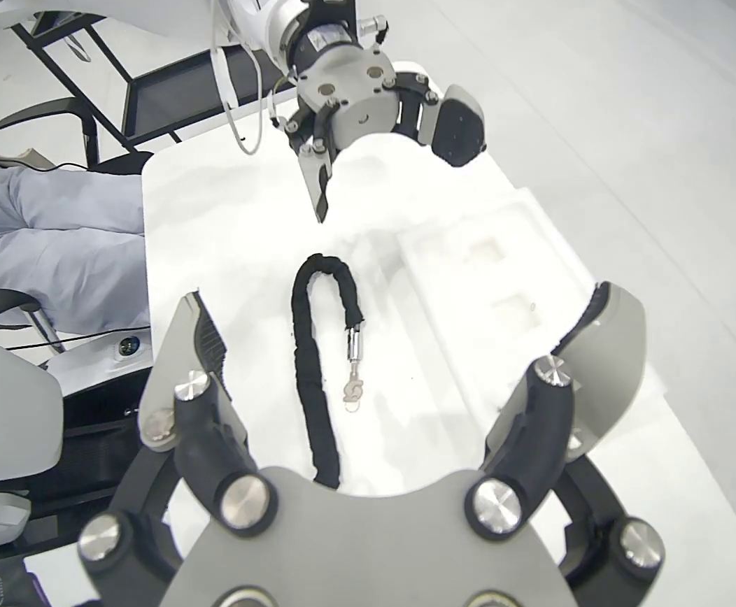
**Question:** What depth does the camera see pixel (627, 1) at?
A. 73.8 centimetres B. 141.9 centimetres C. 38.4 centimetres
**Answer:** B

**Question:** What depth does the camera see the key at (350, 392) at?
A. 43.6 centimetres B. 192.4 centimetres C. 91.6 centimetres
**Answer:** A

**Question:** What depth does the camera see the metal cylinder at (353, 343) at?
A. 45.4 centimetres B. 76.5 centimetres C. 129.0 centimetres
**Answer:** A

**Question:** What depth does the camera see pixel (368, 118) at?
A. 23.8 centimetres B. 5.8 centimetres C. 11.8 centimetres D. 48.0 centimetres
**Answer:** A

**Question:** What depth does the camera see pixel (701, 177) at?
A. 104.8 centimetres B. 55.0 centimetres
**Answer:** A

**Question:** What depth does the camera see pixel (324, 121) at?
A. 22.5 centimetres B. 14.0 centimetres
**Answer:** A

